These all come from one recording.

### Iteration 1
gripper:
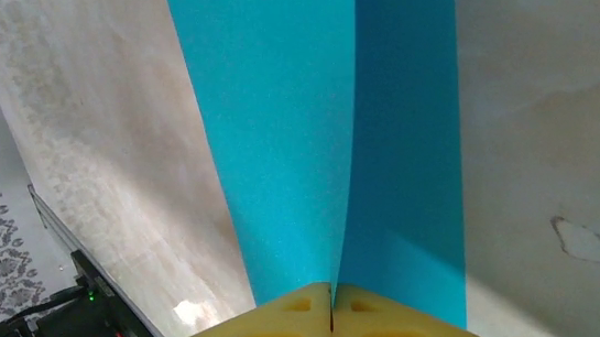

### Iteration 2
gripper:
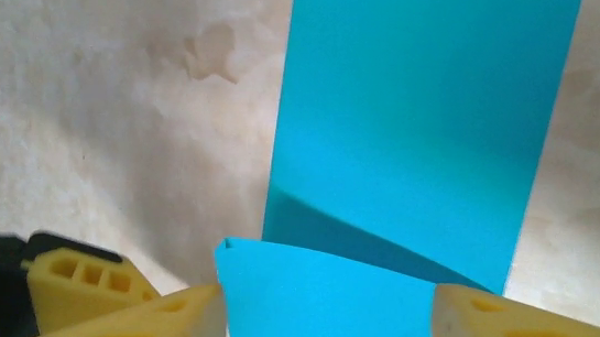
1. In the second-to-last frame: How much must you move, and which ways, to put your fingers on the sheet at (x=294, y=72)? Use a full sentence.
Your fingertips get to the sheet at (x=294, y=72) if you move the hand 0.9 centimetres left, 4.1 centimetres up and 3.5 centimetres forward.
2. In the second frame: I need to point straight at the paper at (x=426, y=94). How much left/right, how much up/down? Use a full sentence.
The sideways and vertical offset from the gripper's axis to the paper at (x=426, y=94) is 3.1 centimetres right and 2.7 centimetres up.
